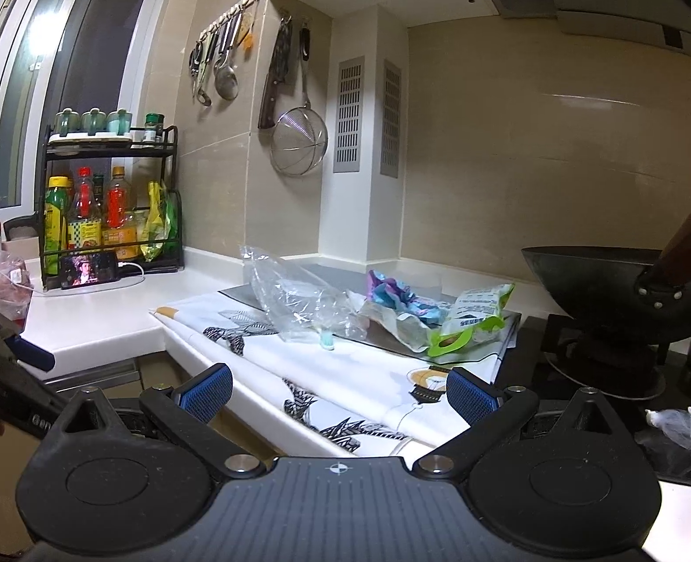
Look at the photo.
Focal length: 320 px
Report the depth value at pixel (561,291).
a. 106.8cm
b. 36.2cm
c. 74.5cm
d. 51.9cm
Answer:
b. 36.2cm
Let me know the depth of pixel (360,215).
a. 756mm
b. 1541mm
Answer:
a. 756mm
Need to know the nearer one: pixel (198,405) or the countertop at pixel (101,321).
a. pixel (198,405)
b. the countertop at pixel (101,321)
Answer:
a. pixel (198,405)
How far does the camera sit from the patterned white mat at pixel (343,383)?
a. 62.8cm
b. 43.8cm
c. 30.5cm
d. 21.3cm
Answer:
c. 30.5cm
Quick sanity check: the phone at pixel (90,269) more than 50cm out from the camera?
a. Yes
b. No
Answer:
a. Yes
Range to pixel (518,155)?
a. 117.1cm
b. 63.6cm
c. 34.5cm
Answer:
b. 63.6cm
